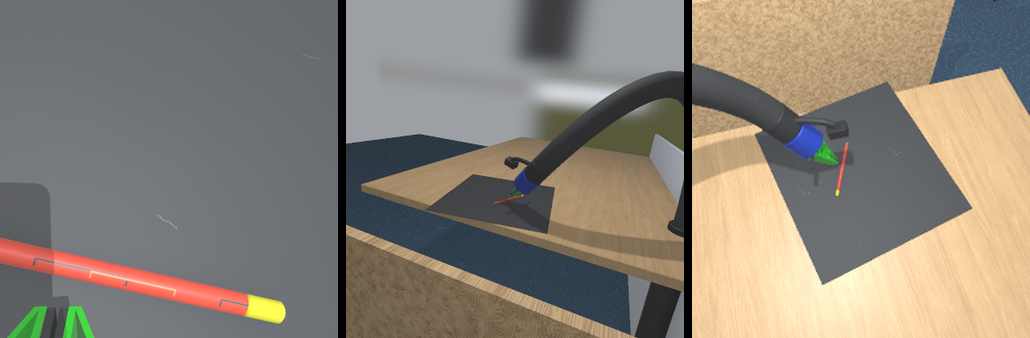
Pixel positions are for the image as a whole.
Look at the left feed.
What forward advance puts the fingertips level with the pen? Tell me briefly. 2.0 cm in the pointing direction.
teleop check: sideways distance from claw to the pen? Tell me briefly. 0.4 cm right, approximately.
